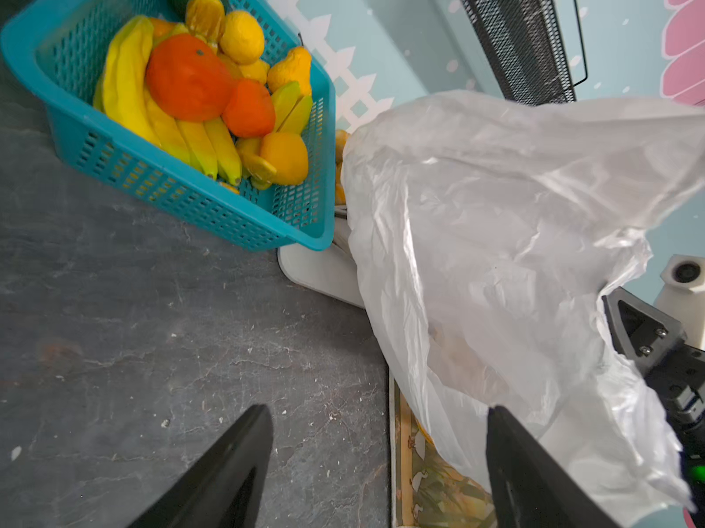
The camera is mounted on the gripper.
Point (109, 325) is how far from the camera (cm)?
Roughly 25.9 cm from the viewpoint.

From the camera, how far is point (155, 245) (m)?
0.307 m.

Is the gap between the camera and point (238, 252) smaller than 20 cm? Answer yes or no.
No.

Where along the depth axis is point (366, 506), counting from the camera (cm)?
About 37.9 cm from the camera.

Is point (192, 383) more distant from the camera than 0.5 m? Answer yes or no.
No.

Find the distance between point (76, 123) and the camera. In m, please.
Somewhere near 0.219 m.

